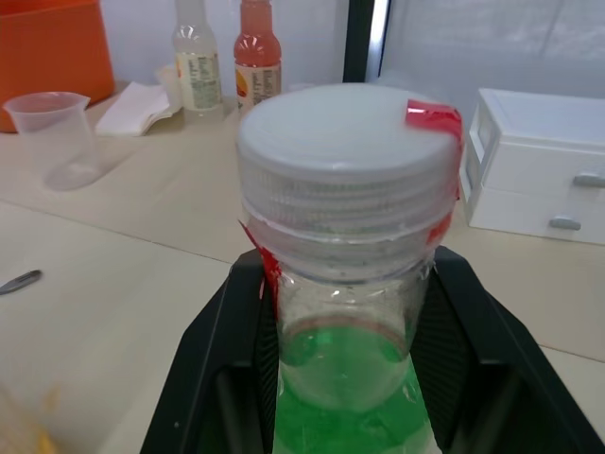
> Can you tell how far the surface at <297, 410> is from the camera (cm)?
8.9
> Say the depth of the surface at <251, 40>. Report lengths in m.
0.454
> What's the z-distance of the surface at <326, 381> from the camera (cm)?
8.1
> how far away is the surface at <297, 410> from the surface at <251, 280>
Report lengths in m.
0.040
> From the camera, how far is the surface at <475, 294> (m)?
0.065
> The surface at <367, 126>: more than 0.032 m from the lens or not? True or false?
true
